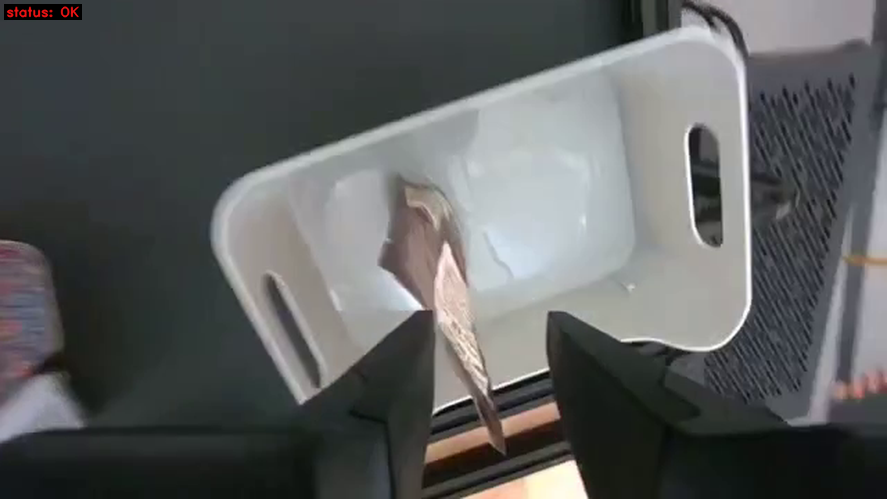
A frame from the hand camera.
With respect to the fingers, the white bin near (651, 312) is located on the right.
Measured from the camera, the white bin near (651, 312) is 232 mm away.
